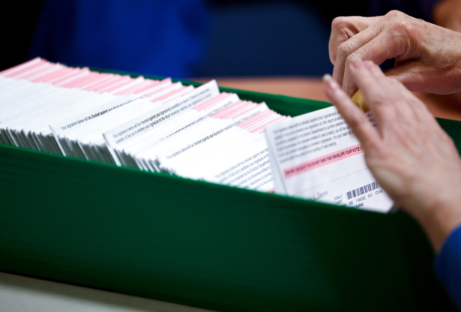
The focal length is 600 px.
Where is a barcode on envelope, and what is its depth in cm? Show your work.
Location: (362, 190)
Edges: (347, 196), (378, 184)
Apparent size = sqrt((378 - 347)^2 + (196 - 184)^2) = 33 px
Actual size ≈ 3.1 cm
Depth = focal length * actual size / apparent size = 600 * 3.1 / 33 = 56.4 cm
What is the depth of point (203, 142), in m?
0.588
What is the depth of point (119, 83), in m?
0.700
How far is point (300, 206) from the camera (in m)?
0.488
